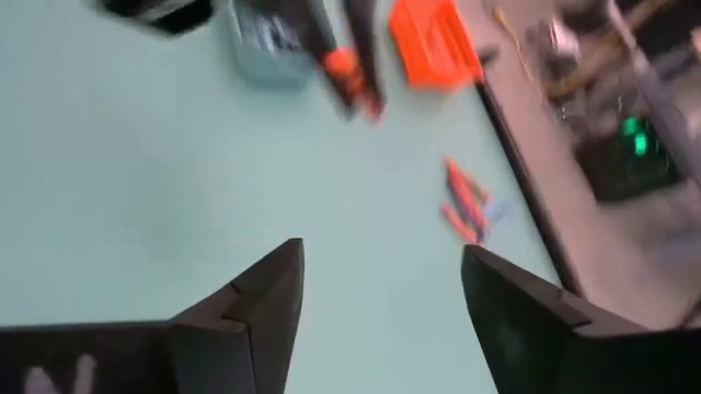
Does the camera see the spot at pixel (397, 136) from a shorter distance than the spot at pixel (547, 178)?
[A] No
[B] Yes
B
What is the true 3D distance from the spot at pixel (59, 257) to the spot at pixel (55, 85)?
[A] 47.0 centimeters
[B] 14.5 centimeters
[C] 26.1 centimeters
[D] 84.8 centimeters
B
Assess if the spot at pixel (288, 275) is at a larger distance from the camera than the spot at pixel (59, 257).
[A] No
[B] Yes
A
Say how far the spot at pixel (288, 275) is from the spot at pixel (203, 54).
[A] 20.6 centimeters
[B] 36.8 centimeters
B
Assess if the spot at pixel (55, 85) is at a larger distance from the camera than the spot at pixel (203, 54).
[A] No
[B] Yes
A
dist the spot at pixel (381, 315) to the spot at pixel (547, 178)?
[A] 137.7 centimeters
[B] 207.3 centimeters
B
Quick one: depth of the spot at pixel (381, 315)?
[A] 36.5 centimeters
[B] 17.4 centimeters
A
